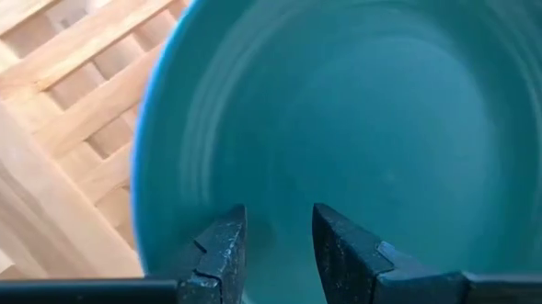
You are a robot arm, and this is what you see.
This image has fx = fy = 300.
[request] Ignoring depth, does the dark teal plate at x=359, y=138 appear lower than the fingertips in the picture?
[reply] No.
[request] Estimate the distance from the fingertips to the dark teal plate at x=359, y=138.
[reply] 4.9 centimetres in a straight line.
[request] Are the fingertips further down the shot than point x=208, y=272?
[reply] No.
